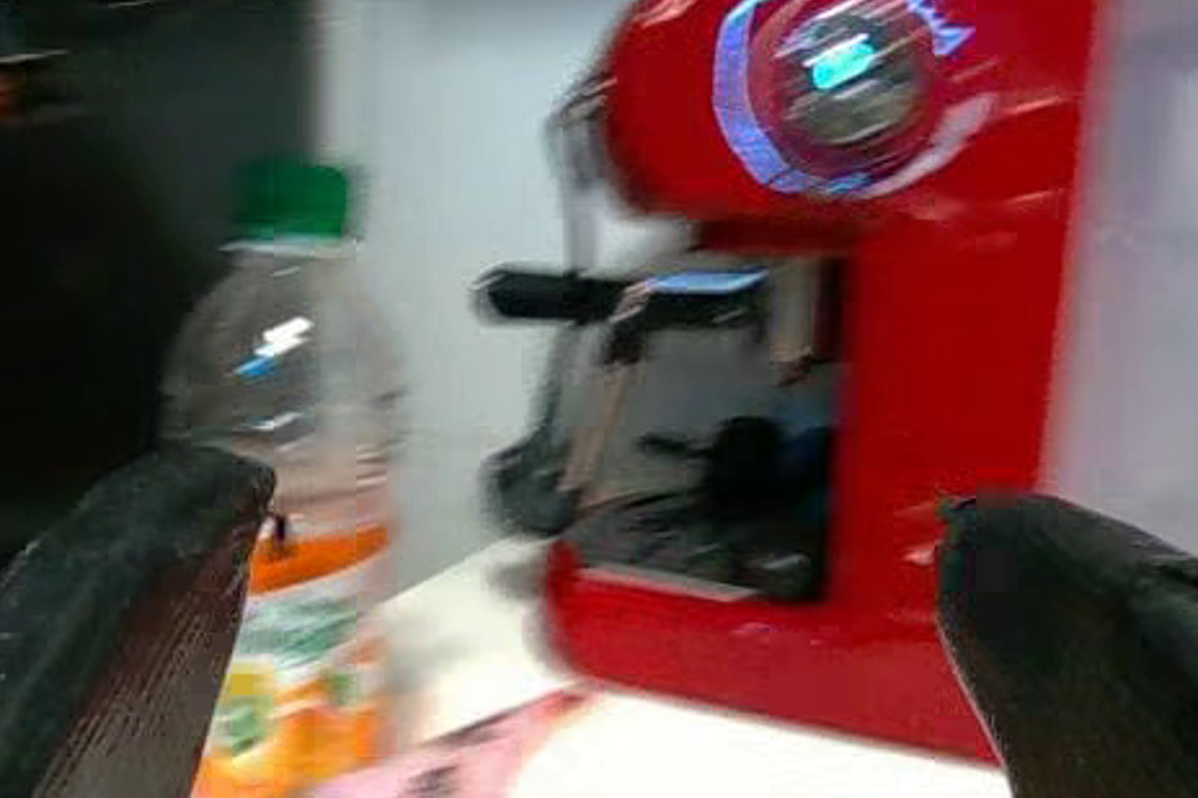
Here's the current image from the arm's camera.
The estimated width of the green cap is 2 centimetres.
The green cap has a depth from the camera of 24 centimetres.
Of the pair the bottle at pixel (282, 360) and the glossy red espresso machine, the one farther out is the glossy red espresso machine.
